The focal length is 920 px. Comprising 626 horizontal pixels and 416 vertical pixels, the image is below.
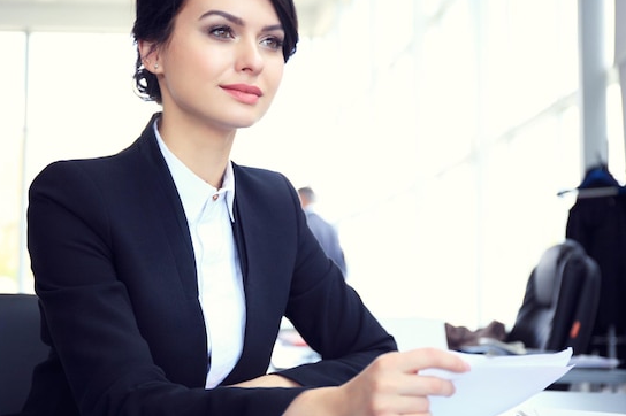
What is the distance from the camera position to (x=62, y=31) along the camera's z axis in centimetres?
1375

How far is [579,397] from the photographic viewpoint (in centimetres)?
153

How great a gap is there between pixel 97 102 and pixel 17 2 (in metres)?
1.93

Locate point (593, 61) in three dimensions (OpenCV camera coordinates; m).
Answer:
(1.81, -0.95, 6.00)

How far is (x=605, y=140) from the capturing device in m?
5.89

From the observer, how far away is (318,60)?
1454 centimetres

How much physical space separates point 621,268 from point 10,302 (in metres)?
4.13

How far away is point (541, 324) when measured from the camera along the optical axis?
3.12 metres

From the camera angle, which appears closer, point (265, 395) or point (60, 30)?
point (265, 395)

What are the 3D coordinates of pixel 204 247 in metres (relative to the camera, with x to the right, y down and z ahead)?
(-0.16, 0.06, 1.31)

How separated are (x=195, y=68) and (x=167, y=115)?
0.11m

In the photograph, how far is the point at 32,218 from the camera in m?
1.21

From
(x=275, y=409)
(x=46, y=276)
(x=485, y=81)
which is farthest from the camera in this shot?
(x=485, y=81)

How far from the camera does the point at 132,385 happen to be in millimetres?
999

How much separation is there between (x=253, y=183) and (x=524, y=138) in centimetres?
589

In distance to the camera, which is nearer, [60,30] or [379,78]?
[379,78]

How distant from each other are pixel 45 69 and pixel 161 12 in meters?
12.9

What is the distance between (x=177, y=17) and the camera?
4.34 feet

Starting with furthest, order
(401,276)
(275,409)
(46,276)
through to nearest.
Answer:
1. (401,276)
2. (46,276)
3. (275,409)

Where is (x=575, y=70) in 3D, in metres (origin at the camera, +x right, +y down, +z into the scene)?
(1.77, -0.92, 6.23)

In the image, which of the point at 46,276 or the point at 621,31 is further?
the point at 621,31

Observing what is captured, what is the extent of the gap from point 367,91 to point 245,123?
10.6m

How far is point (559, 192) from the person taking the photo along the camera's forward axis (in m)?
5.35
